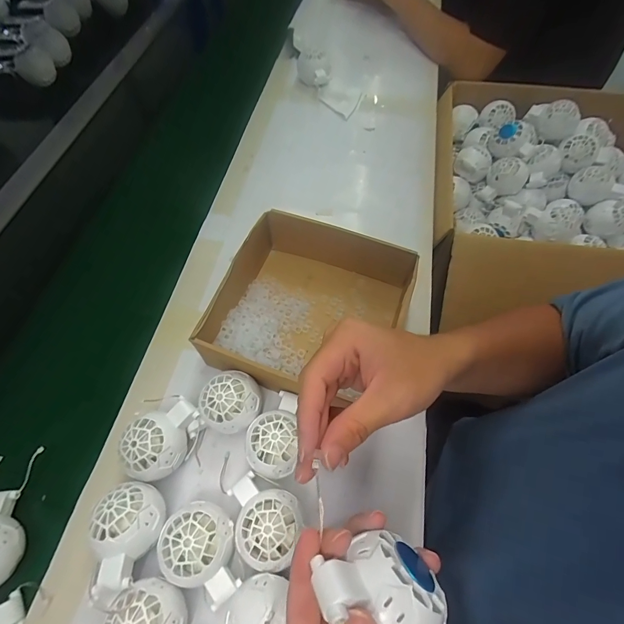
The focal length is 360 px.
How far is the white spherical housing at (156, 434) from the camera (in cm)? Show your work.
Endpoints: (123, 462), (201, 419)
Real size ≈ 9.0 cm
Size in the image = √((201 - 123)² + (462 - 419)²) = 89 px
Distance = focal length · real size / size in the image = 360 · 9.0 / 89 = 36.4 cm
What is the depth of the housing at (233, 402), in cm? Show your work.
Endpoints: (229, 370), (229, 434)
Real size ≈ 6.8 cm
Size in the image = 434 - 370 = 64 px
Distance = focal length · real size / size in the image = 360 · 6.8 / 64 = 38.2 cm
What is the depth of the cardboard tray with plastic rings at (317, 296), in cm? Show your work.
Endpoints: (229, 265), (403, 326)
Real size ≈ 22.2 cm
Size in the image = √((403 - 229)² + (326 - 265)²) = 184 px
Distance = focal length · real size / size in the image = 360 · 22.2 / 184 = 43.4 cm
